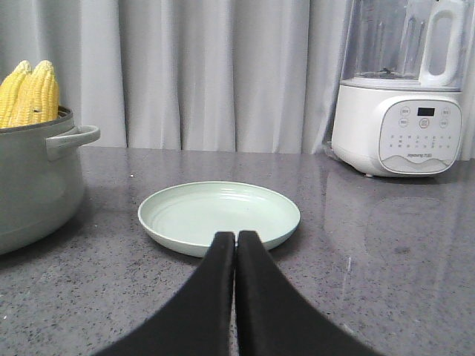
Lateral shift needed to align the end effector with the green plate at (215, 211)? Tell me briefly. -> Roughly 1.0in to the left for the green plate at (215, 211).
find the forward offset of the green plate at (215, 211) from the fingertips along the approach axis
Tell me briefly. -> The green plate at (215, 211): 13.4in.
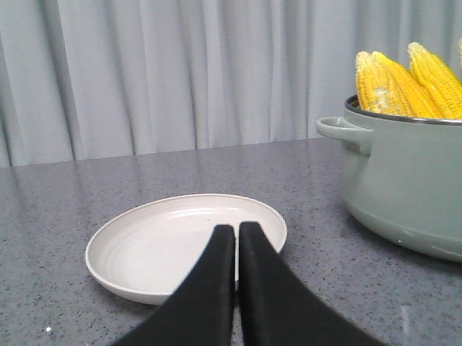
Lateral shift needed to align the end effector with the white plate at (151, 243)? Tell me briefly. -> Roughly 3.3in to the left for the white plate at (151, 243).
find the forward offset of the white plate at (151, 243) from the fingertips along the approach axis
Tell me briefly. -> The white plate at (151, 243): 9.7in.
